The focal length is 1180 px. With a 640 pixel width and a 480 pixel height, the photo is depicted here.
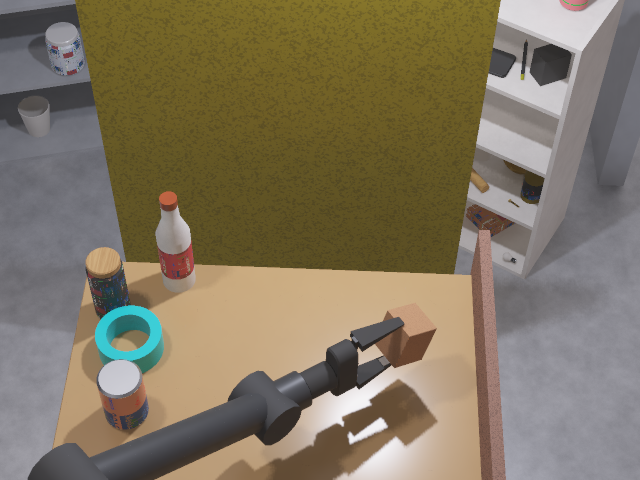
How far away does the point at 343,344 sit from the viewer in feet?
6.084

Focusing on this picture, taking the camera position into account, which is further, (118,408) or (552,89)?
(552,89)

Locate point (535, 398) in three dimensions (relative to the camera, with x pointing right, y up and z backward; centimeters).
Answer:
(51.1, -37.6, -279.6)

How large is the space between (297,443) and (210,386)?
0.186 m

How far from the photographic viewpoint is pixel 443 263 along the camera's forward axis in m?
2.581

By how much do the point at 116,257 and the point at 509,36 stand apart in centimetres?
115.9

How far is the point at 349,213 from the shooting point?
2.458m

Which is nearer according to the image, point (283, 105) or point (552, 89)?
point (283, 105)

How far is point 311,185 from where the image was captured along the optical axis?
2.392 meters

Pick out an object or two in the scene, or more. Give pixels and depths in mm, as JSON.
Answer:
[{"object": "box", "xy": [407, 336], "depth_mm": 1884}]

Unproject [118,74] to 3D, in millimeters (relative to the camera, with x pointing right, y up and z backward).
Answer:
(-371, 305, -2167)

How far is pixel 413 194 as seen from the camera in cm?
240.2

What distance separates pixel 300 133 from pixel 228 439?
2.480 ft

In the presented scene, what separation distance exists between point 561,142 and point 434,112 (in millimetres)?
529

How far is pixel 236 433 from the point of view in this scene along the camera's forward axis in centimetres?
172.4

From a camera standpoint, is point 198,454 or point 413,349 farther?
point 413,349

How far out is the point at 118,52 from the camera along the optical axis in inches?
83.62

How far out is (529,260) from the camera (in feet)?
9.676
